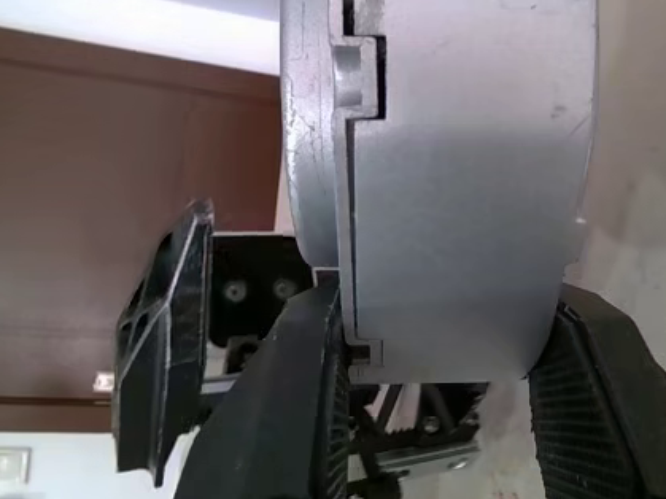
What's the distance from my viewpoint to the spot at x=658, y=372, in cm? A rough figure will do. Number only.
7

Is the spot at x=499, y=159 at less than 10cm from the camera? Reply YES or NO.
YES

What distance is the spot at x=406, y=104 from the camera at, in cm? A rough figure will do. Number only.
7

How far off is the spot at x=380, y=135 from whoever took this picture, in cm? A rough figure will do. Number only.
7

